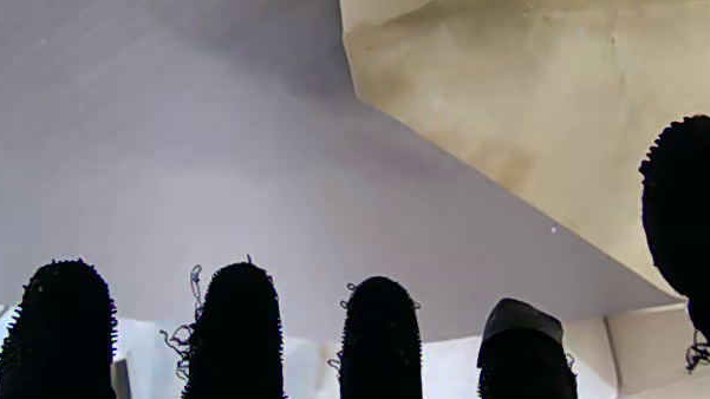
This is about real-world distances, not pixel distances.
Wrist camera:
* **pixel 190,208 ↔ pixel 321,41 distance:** 5 inches
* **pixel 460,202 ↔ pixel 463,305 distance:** 9 inches
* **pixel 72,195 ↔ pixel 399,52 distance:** 6 inches
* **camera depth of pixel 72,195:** 10 inches
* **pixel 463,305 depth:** 20 inches
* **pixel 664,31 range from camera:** 6 inches
